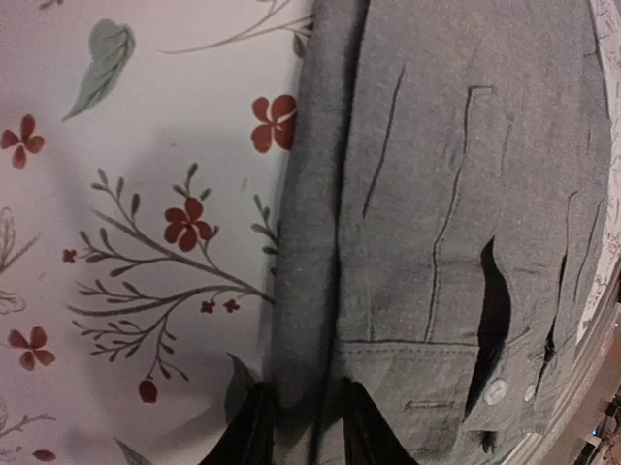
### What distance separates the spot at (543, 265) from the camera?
14.4 cm

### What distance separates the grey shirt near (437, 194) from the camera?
11.3 cm

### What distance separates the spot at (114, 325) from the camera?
7.4 cm

